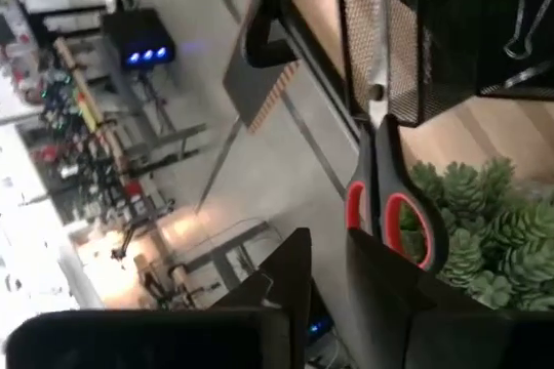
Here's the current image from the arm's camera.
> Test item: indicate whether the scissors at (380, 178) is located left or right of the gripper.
Right
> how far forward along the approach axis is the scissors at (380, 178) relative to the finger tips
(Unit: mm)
Approx. 81 millimetres
